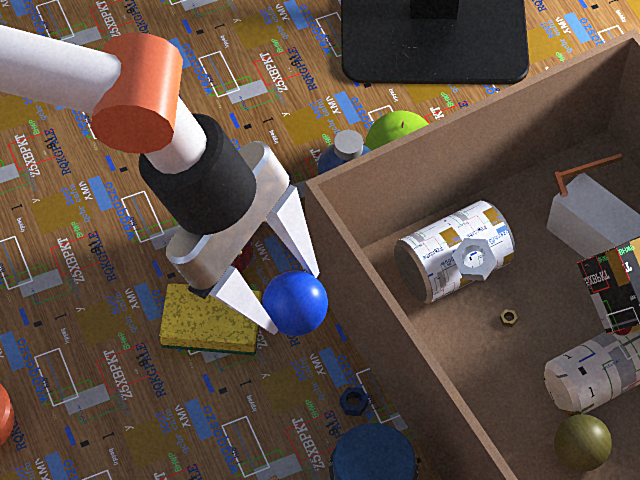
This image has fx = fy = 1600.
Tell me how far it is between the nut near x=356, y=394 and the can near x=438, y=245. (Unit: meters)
0.18 m
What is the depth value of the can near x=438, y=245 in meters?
1.66 m
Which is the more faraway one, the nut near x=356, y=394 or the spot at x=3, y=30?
The nut near x=356, y=394
